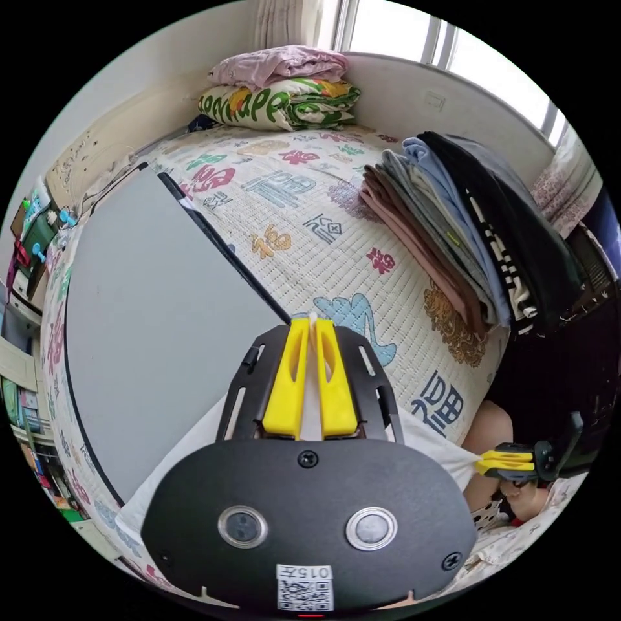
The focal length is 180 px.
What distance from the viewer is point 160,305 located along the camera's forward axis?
26.5 cm

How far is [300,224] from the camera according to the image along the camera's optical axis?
39.6cm

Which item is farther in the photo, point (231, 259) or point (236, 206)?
point (236, 206)

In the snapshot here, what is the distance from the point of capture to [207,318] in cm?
26.8

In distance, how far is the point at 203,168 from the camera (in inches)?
20.49

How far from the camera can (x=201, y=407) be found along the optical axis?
217 mm

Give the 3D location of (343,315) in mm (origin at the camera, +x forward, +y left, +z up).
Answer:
(320, -55, 2)

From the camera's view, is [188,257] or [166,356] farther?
[188,257]

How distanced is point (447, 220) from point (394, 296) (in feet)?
0.729

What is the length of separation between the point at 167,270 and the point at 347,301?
37.2 cm

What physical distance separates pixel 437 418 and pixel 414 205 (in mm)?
463

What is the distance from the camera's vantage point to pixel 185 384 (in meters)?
0.226

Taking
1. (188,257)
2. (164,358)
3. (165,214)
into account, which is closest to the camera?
(164,358)

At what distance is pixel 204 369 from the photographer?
0.783ft

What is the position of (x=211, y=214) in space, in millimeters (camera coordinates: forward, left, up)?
(393, 264, 268)

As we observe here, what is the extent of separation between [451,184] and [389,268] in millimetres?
248

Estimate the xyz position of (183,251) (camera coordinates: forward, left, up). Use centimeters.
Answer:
(32.3, 27.9, 14.0)

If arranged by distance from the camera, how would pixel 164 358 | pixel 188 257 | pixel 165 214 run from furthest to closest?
pixel 165 214 > pixel 188 257 > pixel 164 358

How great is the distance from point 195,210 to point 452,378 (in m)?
0.740

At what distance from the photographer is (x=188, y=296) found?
10.96 inches

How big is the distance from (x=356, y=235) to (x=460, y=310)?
0.298 m

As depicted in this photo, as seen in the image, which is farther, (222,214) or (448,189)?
(222,214)

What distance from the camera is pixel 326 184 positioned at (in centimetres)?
48.1
